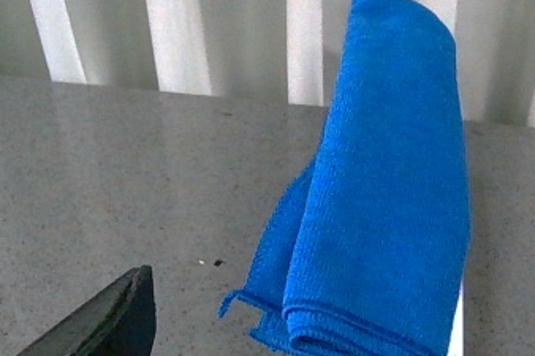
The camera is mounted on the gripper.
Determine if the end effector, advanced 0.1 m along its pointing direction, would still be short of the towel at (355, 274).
yes

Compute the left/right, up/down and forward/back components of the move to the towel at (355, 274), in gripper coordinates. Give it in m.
0.005 m left / 0.148 m down / 0.181 m forward

